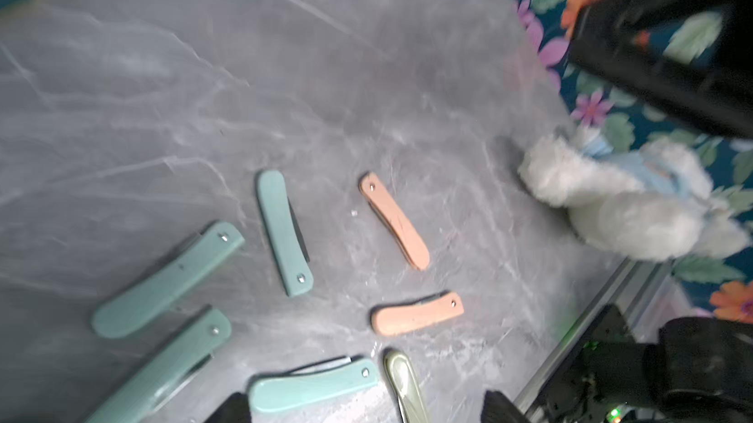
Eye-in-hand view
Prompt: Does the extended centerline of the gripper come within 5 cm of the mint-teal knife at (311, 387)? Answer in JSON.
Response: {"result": false}

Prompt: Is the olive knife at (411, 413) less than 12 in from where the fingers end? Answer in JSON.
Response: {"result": true}

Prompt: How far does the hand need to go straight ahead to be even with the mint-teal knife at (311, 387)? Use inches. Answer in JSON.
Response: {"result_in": 3.6}

